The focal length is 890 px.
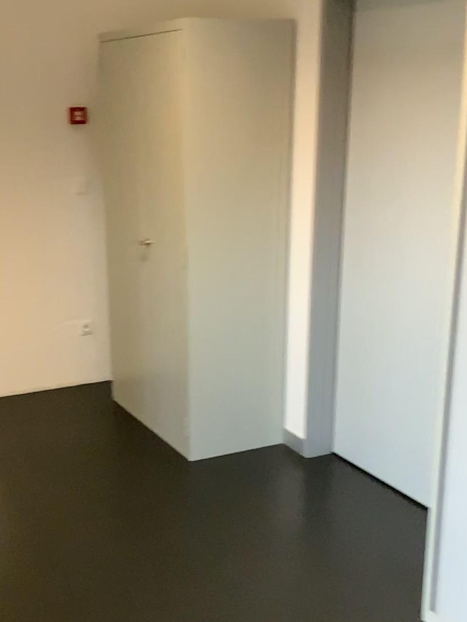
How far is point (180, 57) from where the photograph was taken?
3.67 metres

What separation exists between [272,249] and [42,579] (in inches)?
70.9

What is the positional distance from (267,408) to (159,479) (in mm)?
674

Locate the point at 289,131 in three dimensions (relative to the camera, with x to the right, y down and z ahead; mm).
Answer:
(236, -766, 3929)

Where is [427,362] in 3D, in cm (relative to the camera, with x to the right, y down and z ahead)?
(75, 20, 350)

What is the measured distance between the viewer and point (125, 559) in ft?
10.4

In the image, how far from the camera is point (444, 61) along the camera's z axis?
3.25 meters

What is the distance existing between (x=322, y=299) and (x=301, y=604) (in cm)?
150

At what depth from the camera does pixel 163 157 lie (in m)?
3.89

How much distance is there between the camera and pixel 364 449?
395 centimetres

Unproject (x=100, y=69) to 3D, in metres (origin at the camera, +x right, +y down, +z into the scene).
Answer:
(-0.70, -1.26, 4.71)

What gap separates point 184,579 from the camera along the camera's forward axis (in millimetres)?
3028

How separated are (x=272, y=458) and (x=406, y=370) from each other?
2.65ft

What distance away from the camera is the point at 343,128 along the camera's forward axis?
12.6 feet

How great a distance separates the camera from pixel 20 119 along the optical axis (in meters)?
4.71

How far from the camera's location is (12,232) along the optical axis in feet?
15.7
